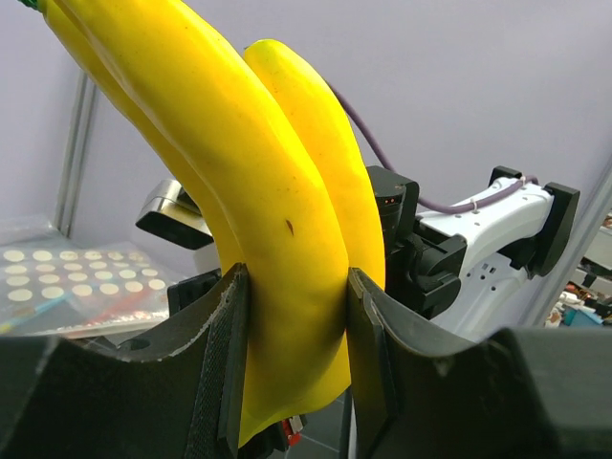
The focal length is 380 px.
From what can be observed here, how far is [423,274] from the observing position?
0.281 metres

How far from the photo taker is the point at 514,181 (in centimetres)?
42.1

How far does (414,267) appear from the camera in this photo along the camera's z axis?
0.906 feet

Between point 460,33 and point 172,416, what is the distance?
29.71 inches

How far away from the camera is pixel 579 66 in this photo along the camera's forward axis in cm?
63.4

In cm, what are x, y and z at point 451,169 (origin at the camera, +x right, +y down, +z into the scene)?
(27.2, -11.6, 70.3)

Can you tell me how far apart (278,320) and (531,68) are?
725mm

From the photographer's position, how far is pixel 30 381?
0.112 ft

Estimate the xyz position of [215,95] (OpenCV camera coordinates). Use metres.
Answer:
(-0.025, -0.037, 0.103)

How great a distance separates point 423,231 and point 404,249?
0.056 metres

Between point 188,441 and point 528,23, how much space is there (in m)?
0.791

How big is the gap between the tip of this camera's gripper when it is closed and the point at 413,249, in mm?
146

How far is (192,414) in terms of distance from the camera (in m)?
0.073

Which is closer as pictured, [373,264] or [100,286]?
[373,264]

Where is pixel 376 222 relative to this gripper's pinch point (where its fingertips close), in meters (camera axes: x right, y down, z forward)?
(0.031, -0.022, 0.002)

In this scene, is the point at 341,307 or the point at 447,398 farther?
the point at 341,307

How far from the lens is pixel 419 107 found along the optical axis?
27.05 inches

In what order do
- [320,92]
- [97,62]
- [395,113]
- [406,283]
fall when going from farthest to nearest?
[395,113], [406,283], [320,92], [97,62]

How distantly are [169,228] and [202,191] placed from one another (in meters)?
0.092

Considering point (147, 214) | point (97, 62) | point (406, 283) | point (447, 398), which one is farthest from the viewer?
point (406, 283)

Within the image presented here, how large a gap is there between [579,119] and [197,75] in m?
0.766

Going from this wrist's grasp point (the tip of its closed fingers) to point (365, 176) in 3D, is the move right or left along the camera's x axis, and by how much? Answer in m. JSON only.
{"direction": "right", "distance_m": 0.027}

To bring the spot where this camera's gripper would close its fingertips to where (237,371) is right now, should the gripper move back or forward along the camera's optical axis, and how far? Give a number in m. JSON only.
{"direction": "back", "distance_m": 0.029}

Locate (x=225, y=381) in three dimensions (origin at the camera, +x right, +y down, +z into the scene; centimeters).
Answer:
(-2.2, 4.1, 10.1)

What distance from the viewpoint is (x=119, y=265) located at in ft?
2.372

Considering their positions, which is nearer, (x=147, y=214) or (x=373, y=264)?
(x=373, y=264)

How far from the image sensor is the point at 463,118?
0.679 m
